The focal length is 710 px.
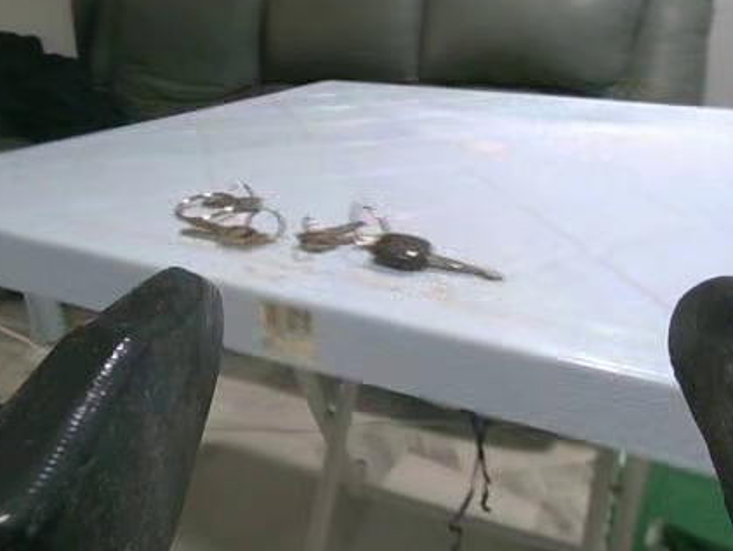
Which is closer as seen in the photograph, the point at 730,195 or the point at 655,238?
the point at 655,238

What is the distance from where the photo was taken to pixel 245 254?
42.2cm

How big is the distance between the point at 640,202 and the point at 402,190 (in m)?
0.18

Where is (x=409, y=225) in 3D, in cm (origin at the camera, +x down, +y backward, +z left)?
(-3.4, -47.2, -2.9)

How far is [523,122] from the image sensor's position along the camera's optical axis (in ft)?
2.65

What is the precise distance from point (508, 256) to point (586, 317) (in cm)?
8.2

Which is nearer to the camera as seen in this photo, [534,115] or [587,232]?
[587,232]

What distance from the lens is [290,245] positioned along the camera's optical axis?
0.43 meters

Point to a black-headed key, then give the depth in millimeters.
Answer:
[403,251], 401 millimeters

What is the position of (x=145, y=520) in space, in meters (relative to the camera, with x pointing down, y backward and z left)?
(0.025, -0.073, 0.023)

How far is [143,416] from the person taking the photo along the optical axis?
2.85 inches

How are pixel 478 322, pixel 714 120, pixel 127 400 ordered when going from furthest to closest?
1. pixel 714 120
2. pixel 478 322
3. pixel 127 400

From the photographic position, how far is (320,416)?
887 millimetres

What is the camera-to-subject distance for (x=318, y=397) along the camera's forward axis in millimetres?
861

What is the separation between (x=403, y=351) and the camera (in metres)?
0.34

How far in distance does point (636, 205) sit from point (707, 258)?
0.342ft

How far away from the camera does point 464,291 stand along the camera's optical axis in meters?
0.38

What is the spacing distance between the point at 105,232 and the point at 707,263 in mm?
372
